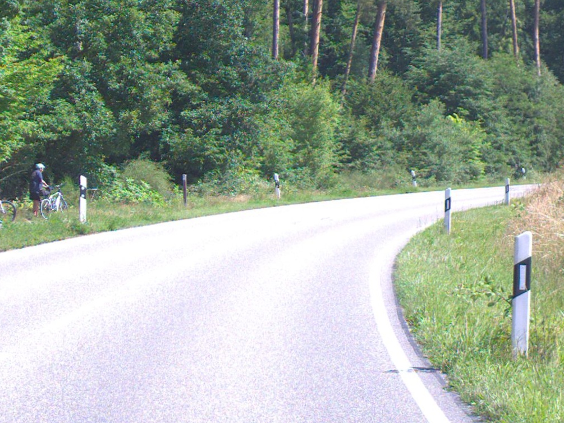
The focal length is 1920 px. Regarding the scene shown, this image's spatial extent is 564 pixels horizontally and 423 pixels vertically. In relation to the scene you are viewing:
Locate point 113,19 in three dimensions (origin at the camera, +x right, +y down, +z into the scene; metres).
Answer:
(-6.29, -7.13, 71.53)

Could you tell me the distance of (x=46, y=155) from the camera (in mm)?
65374

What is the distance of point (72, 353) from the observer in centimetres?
1486

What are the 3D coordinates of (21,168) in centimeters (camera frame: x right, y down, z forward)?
(-904, -150, 6647)

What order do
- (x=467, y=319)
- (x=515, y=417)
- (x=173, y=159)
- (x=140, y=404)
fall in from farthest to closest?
(x=173, y=159) → (x=467, y=319) → (x=140, y=404) → (x=515, y=417)

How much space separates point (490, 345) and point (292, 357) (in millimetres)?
1537

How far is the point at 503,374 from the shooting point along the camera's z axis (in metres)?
13.0

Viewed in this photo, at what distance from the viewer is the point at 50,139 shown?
213ft

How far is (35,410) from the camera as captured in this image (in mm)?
11525

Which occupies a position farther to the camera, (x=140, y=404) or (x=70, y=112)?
(x=70, y=112)

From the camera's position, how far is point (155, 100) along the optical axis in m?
69.0

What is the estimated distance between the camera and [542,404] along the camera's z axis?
1104 centimetres

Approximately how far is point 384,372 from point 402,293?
8213 mm

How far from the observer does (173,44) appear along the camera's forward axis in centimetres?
7109

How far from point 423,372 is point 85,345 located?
2.88m

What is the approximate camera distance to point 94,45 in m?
67.5

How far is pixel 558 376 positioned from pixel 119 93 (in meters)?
55.0

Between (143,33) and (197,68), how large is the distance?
308 centimetres

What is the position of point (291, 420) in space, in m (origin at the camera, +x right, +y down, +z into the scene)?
(0.06, 1.23, 11.38)

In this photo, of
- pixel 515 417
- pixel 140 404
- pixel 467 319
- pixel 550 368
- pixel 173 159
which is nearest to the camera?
pixel 515 417

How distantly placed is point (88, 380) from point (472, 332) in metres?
3.72

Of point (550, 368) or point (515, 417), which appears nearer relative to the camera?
point (515, 417)

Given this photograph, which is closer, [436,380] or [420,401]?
[420,401]
